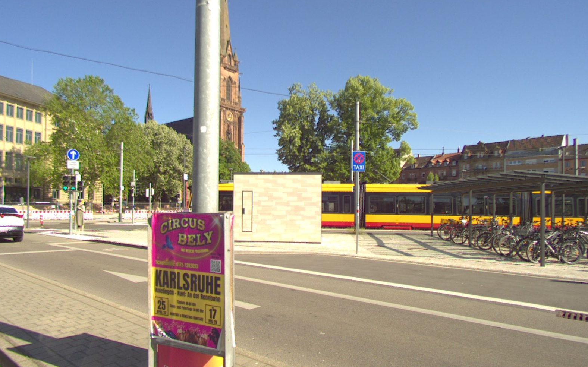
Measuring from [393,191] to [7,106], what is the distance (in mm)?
66299

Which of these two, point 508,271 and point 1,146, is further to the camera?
point 1,146

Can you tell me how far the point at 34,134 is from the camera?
65.1 m

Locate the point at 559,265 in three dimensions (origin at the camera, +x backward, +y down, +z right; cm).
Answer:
(-1070, 221, 730)

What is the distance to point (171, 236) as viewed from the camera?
60.6ft

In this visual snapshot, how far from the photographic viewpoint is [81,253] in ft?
38.8

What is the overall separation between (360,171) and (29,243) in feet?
47.0

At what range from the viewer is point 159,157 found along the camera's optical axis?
65.8m

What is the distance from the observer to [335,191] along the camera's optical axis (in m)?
26.7

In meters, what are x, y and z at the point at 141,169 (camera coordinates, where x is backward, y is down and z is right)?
(-56.70, -2.11, -23.70)

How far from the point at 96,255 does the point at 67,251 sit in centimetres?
192

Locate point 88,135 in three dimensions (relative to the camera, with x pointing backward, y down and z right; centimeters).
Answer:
(-5215, -679, -2962)

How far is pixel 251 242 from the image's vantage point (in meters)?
15.3

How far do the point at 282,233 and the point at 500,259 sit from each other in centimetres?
763

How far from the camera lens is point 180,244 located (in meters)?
15.2

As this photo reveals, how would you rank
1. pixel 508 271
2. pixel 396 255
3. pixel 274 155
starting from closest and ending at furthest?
pixel 508 271 → pixel 396 255 → pixel 274 155

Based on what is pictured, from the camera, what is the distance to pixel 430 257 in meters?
11.8

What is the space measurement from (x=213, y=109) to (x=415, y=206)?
2822cm

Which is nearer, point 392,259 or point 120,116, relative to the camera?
point 392,259

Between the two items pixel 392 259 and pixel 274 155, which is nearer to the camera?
pixel 392 259

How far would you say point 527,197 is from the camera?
26.4 m

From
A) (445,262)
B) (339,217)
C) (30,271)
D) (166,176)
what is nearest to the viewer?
(30,271)

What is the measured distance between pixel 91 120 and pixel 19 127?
21218 mm
